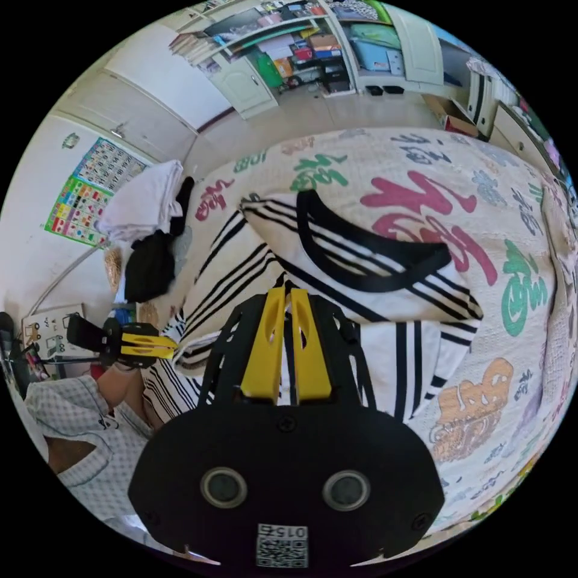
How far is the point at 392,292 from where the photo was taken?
174mm

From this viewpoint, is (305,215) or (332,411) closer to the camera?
(332,411)

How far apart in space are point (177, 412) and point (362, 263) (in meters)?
0.486

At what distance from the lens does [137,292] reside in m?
0.327

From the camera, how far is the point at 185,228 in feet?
1.126

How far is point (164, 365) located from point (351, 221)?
0.480 metres

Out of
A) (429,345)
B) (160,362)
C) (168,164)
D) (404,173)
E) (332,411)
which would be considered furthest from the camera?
(160,362)

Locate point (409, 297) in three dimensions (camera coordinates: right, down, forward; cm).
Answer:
(13.8, 0.5, 16.6)

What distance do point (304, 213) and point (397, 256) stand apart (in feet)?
0.436

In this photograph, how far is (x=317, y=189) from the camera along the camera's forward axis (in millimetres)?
229

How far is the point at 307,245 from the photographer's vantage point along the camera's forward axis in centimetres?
21.5

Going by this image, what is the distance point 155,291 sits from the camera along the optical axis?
326mm

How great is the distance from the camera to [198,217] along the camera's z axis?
32.7 cm

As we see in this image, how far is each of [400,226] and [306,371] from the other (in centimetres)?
21.0

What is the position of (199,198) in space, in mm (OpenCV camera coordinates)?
(-219, -228, 339)

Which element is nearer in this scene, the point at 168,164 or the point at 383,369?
the point at 383,369

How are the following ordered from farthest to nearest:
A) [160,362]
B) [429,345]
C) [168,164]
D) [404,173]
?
[160,362]
[168,164]
[404,173]
[429,345]

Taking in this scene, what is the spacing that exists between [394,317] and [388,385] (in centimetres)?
8.0

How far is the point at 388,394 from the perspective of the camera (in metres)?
0.159

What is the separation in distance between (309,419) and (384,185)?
27.7 centimetres

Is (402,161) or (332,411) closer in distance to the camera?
(332,411)

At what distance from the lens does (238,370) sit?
6.5 centimetres

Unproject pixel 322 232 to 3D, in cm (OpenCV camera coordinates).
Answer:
(4.3, -8.1, 21.4)
